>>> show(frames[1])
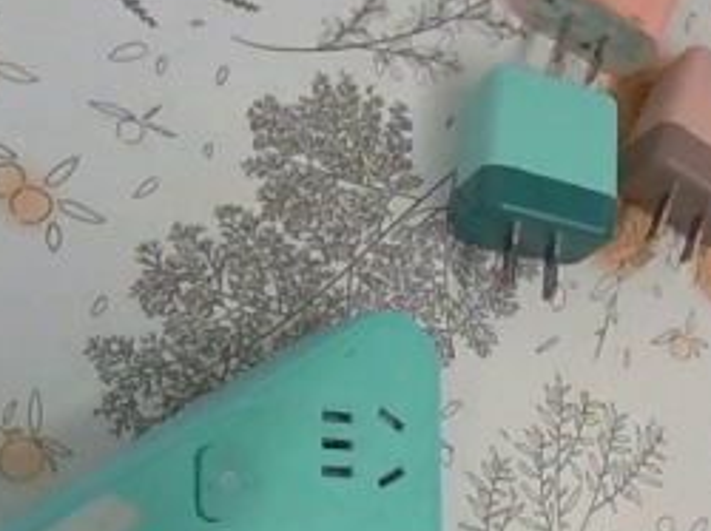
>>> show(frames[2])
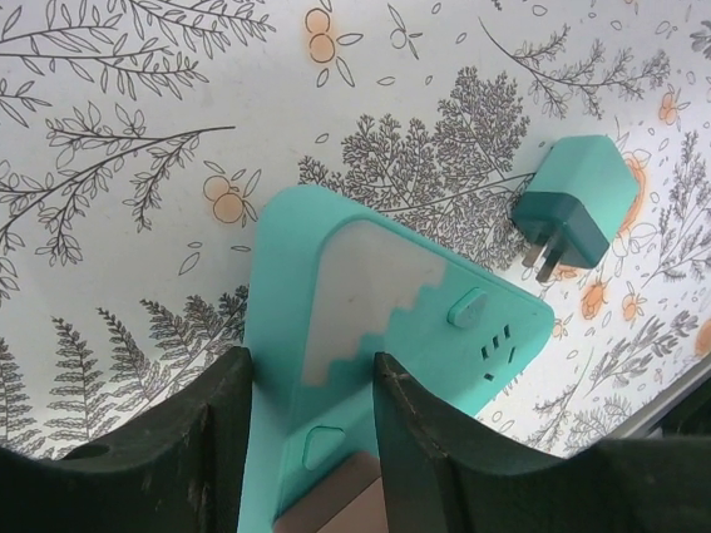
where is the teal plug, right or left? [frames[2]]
right

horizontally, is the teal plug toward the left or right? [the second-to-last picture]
right

